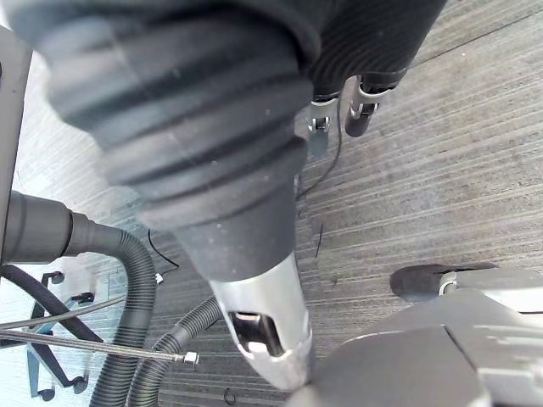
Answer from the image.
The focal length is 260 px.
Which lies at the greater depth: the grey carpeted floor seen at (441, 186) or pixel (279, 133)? the grey carpeted floor seen at (441, 186)
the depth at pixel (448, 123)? Roughly 538mm from the viewpoint.
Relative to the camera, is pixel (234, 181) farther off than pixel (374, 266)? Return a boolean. False
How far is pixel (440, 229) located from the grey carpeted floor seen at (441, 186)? My estimate is 88mm.
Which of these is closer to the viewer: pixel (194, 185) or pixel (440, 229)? Pixel (194, 185) is closer to the camera.
